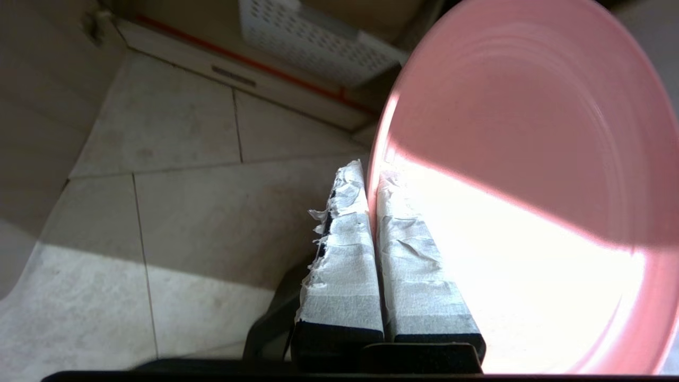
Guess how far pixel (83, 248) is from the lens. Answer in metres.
About 0.550 m.

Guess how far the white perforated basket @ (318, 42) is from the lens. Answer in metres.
About 0.475 m.

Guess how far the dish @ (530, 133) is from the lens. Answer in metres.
About 0.164 m.

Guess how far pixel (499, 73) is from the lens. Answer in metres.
About 0.154 m.

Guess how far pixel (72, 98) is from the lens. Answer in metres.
About 0.442 m.

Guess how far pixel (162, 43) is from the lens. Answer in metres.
About 0.495 m.

